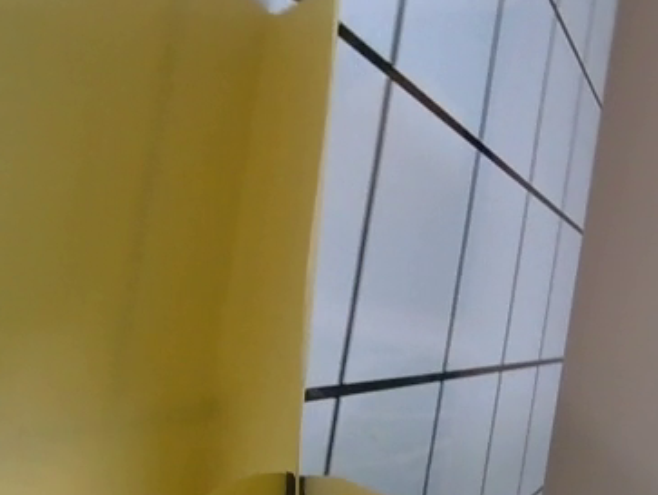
Give me the depth of the point at (580, 474).
1. 183 cm
2. 107 cm
3. 313 cm
4. 62 cm
4.
What's the camera's distance to the point at (582, 470)?
1. 43 cm
2. 62 cm
2.
Looking at this photo, is the point at (321, 332) farther from the camera than the point at (577, 66)?
1. Yes
2. No
2.
How far into the scene is the point at (361, 100), counting from the camera?
1. 75 cm
2. 32 cm
3. 49 cm
4. 21 cm
4.
I'd like the distance from the camera to the point at (142, 156).
1. 13 cm
2. 46 cm
3. 25 cm
1.
Please report the distance between the lens and the point at (615, 390).
1. 40 cm
2. 97 cm
3. 26 cm
4. 62 cm
4.
